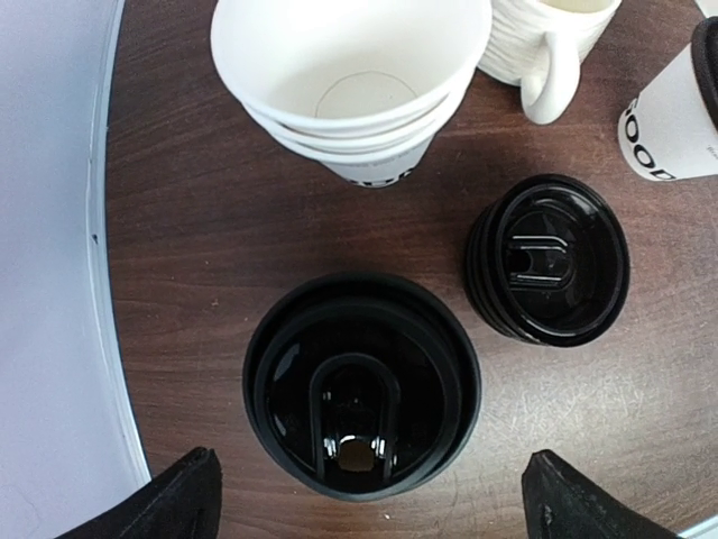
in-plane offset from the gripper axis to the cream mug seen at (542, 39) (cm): right 9.3, up 14.0
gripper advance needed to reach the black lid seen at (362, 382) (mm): 34
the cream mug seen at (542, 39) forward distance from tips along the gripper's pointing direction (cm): 14.2
